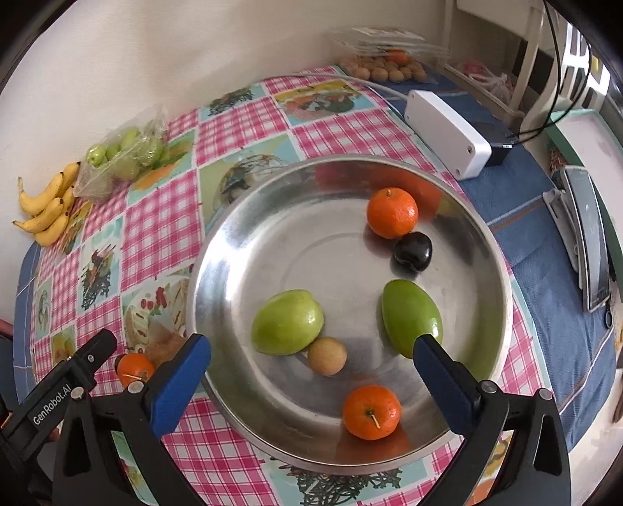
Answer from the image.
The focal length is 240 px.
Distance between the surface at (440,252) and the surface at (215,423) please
0.235 meters
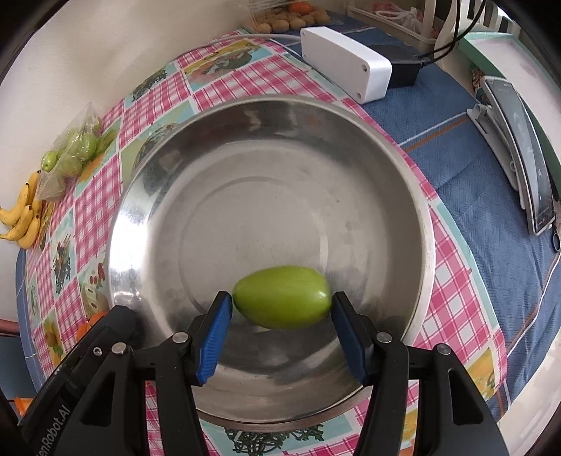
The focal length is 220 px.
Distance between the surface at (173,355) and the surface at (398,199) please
0.136 meters
